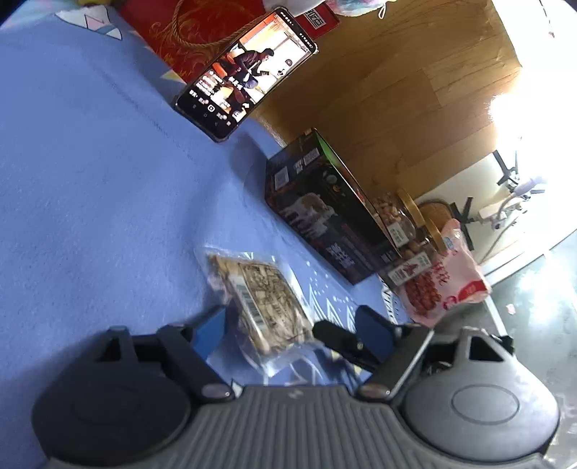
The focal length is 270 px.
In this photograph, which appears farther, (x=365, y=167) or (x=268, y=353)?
(x=365, y=167)

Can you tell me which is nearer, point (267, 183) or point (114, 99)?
point (114, 99)

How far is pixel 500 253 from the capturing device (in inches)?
27.46

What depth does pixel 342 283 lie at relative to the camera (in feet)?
1.181

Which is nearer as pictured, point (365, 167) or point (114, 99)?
point (114, 99)

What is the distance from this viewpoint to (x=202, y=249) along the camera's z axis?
0.168 m

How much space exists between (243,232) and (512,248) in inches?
34.85

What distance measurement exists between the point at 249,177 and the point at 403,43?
1.154 ft

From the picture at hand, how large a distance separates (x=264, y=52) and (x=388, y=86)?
258 millimetres

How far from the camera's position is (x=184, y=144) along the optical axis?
8.07 inches

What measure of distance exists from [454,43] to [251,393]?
545 millimetres

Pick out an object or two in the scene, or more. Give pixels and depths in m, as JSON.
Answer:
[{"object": "dark box", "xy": [324, 216], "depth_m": 0.305}, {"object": "blue cloth", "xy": [90, 180], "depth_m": 0.113}, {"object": "phone", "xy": [249, 75], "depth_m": 0.235}, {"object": "snack packet", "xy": [263, 299], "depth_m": 0.171}, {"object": "pink bag", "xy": [447, 284], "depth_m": 0.574}]

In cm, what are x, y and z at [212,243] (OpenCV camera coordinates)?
(-5.7, -0.3, 17.8)

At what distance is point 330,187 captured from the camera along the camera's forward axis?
0.280 meters

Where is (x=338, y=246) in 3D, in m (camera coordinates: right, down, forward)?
(0.055, -0.002, 0.339)

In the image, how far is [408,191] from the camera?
54.3 centimetres

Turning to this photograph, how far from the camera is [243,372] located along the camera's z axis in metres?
0.146

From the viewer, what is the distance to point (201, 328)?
102 mm
